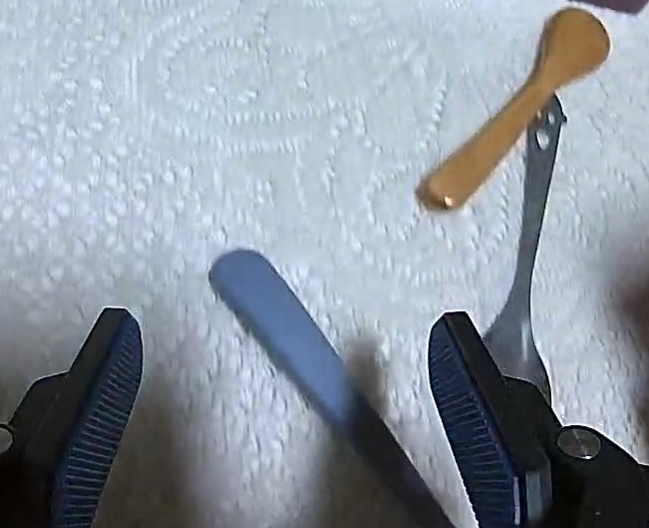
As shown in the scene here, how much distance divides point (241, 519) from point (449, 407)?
5.5 cm

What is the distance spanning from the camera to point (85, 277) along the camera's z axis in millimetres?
143

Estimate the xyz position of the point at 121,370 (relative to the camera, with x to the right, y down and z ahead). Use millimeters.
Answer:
(-36, 20, 105)

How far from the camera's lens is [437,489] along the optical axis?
5.70 inches

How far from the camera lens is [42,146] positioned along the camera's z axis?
15.3 cm

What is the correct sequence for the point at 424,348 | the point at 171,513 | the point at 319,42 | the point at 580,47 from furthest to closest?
the point at 580,47, the point at 319,42, the point at 424,348, the point at 171,513

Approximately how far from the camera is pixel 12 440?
0.076 metres

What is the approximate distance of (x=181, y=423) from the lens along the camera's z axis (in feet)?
0.445

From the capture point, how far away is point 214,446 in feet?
0.445

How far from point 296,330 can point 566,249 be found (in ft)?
0.309

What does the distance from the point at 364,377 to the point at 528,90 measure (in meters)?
0.122

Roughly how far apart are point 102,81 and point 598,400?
175mm

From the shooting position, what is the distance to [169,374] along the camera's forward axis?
140 millimetres

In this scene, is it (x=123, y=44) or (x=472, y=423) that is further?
(x=123, y=44)

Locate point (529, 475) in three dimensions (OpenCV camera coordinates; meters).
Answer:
(0.028, 0.030, 0.077)

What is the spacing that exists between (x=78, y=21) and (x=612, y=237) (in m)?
0.192

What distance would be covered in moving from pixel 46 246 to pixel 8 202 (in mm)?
17

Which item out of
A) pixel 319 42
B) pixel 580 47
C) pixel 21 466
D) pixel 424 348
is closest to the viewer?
pixel 21 466

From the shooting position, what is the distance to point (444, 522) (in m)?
0.141

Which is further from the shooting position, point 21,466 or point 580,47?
point 580,47

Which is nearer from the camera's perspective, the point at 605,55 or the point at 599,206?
the point at 599,206

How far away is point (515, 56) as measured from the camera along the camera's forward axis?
0.220 meters

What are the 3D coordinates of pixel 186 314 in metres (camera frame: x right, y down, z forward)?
(-0.033, 0.013, 0.146)
